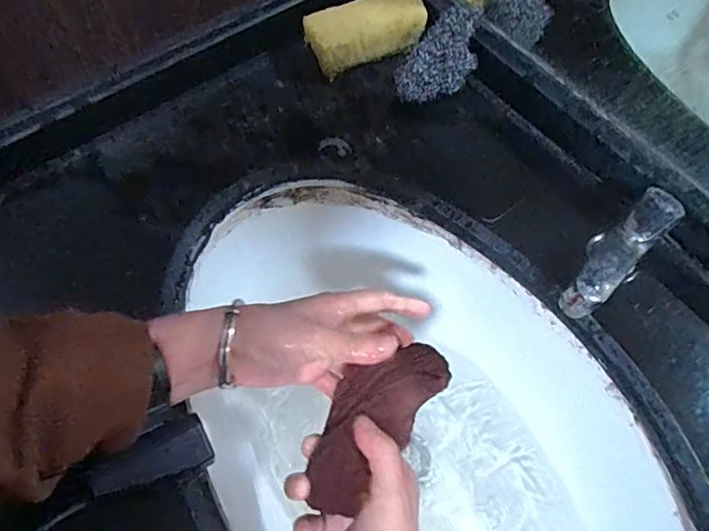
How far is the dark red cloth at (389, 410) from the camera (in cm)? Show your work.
Endpoints: (426, 343), (312, 509)
Actual size ≈ 13.5 cm
Size in pixels = √((426 − 312)² + (509 − 343)²) = 201 px
Focal length ≈ 540 px
Distance from the camera = focal length × actual size ÷ size in pixels = 540 × 13.5 ÷ 201 = 36.3 cm
